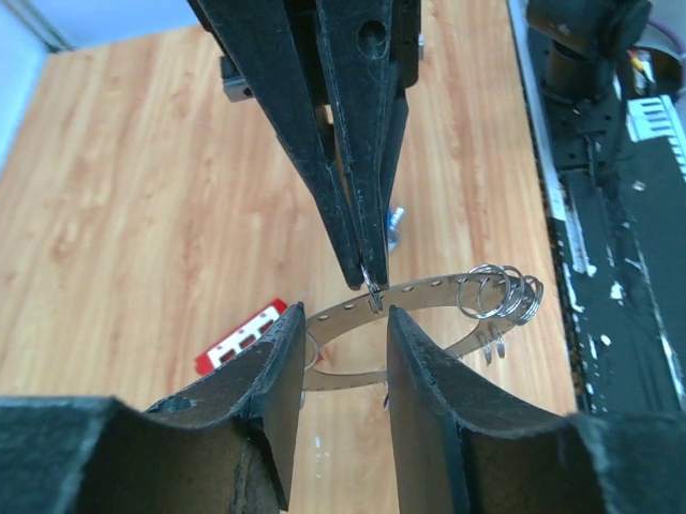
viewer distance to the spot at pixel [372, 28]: 123 mm
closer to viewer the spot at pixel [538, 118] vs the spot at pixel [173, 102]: the spot at pixel [538, 118]
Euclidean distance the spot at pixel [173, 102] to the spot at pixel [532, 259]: 504 mm
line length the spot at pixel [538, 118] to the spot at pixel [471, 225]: 143 mm
